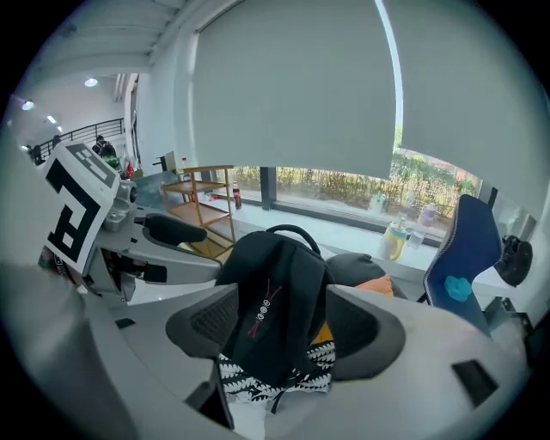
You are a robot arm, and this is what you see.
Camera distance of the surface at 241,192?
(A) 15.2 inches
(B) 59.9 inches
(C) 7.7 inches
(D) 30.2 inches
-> B
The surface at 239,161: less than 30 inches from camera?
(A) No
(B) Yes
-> A
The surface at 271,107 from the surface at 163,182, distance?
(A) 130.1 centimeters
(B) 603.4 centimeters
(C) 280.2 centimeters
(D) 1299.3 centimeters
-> A
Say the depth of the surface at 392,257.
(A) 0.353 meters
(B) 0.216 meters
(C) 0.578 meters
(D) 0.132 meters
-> C
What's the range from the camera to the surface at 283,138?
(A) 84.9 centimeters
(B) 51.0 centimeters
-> A
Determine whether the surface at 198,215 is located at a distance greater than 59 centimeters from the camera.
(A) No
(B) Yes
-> B
